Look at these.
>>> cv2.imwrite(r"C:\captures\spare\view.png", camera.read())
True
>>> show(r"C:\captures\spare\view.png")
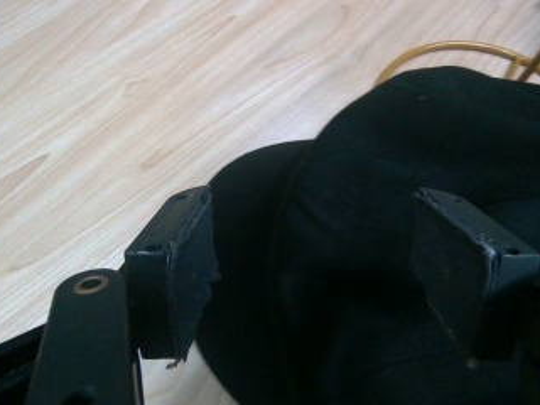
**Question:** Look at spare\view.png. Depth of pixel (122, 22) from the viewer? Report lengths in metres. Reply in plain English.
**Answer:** Roughly 0.294 m.

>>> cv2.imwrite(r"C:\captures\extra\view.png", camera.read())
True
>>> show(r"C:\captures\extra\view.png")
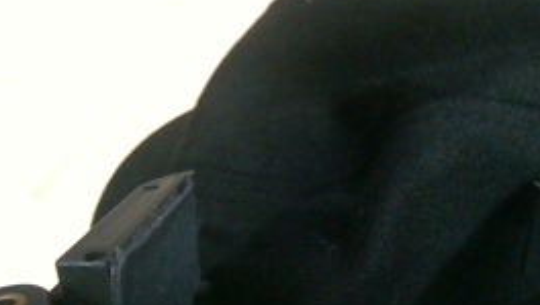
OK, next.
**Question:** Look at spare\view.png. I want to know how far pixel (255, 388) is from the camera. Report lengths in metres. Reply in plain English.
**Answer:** Roughly 0.170 m.

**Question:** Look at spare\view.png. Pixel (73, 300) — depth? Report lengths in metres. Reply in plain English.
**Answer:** Roughly 0.064 m from the viewpoint.

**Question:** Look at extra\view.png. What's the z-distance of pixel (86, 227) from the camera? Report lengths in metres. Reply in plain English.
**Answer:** That's 0.214 m.

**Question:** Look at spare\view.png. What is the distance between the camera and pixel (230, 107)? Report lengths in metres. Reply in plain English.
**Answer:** Its depth is about 0.257 m.

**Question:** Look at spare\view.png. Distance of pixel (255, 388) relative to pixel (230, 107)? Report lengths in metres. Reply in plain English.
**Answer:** That's roughly 0.177 m.

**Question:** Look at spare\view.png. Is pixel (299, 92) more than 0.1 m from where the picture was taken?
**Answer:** Yes.

